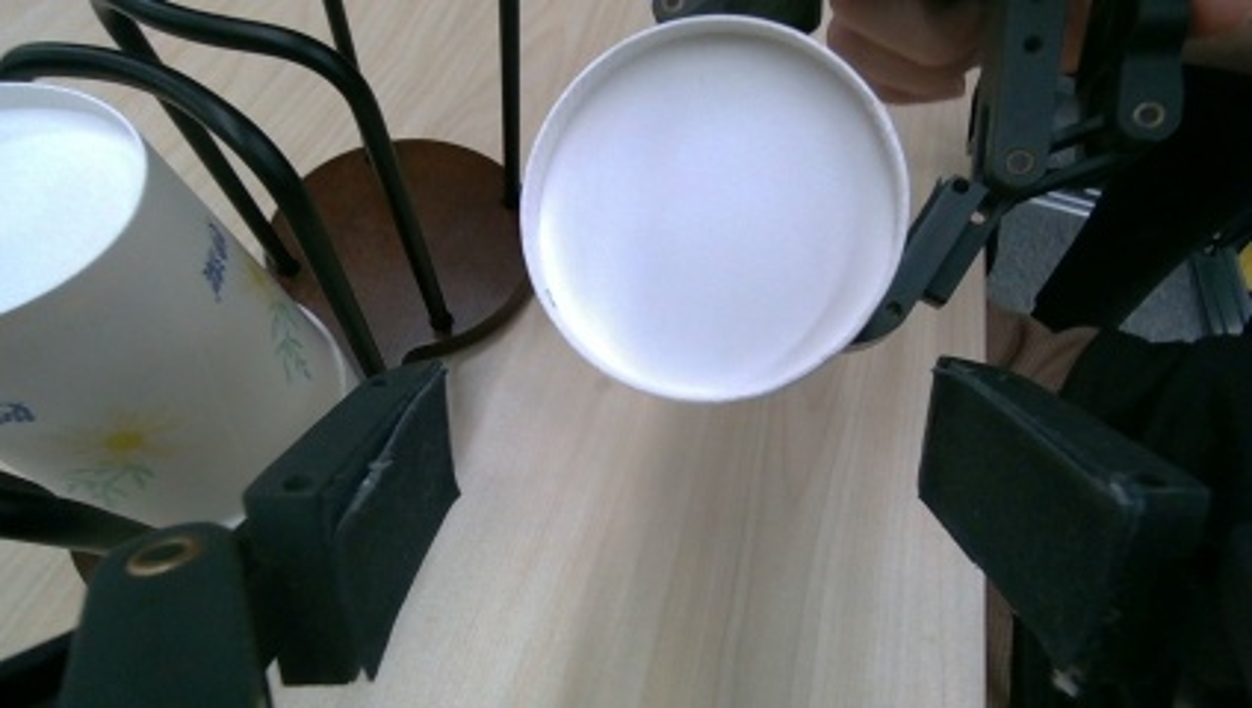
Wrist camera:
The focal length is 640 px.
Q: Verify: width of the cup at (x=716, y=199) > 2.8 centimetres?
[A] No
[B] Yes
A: [B]
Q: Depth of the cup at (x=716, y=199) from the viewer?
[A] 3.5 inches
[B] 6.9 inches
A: [A]
